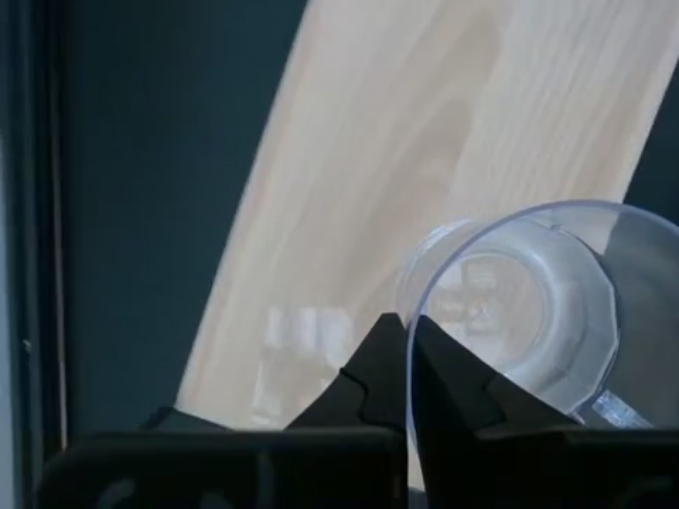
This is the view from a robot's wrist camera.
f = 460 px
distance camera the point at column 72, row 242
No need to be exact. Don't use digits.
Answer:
twelve inches
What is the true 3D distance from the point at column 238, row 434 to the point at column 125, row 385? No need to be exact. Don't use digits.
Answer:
twelve inches
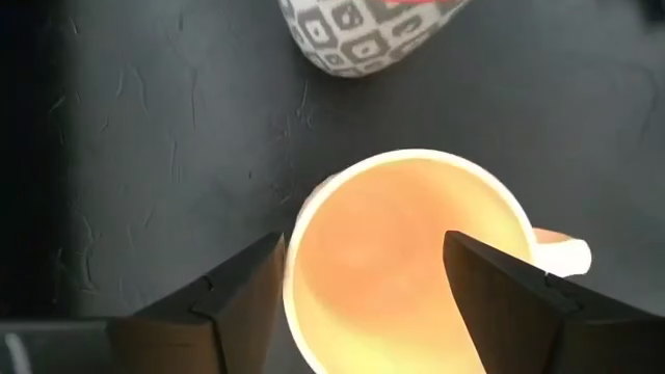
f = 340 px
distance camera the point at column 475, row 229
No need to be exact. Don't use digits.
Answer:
five inches
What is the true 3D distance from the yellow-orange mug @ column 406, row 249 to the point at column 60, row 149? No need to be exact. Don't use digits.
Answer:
eight inches
